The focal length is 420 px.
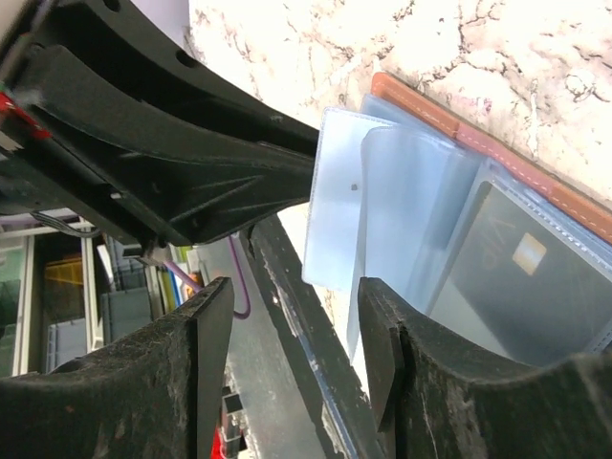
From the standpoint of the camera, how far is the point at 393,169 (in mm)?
155

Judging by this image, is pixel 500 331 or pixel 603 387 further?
pixel 500 331

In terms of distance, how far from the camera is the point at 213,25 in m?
0.473

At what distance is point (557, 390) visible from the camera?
1.47 inches

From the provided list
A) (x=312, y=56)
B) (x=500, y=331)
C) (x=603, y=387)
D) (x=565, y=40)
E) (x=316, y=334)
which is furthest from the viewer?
(x=316, y=334)

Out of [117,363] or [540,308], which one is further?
[540,308]

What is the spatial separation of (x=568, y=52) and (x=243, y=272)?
1.515 feet

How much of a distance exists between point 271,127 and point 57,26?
0.084m

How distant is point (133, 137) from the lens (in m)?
0.142

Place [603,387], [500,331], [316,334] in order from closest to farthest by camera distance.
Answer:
[603,387], [500,331], [316,334]

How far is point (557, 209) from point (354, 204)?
2.78 inches

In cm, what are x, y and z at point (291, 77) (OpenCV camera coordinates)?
(-1.0, -10.6, 29.0)

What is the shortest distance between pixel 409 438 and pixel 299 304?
27.7 cm

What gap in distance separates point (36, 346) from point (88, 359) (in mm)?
2470

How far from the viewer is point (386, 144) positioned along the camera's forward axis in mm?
151

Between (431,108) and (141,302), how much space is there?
224.9 centimetres

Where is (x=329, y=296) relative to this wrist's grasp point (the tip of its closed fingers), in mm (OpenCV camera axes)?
(20, 28, 143)

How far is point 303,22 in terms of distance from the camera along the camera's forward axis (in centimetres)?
25.8

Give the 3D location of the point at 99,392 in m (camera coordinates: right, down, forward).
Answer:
(-0.028, 0.022, 0.056)

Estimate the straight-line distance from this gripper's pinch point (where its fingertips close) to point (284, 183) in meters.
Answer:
0.050

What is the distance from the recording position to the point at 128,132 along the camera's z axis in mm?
141

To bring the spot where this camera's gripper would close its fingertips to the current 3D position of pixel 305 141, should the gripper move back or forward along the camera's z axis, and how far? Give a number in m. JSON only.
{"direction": "forward", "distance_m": 0.036}

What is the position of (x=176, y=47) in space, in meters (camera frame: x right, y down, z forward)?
(-0.052, -0.074, 0.169)

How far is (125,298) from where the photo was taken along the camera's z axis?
217.0 centimetres

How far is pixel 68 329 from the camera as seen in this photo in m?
2.164

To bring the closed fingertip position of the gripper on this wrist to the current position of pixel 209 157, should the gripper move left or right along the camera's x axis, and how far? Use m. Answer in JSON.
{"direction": "left", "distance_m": 0.033}
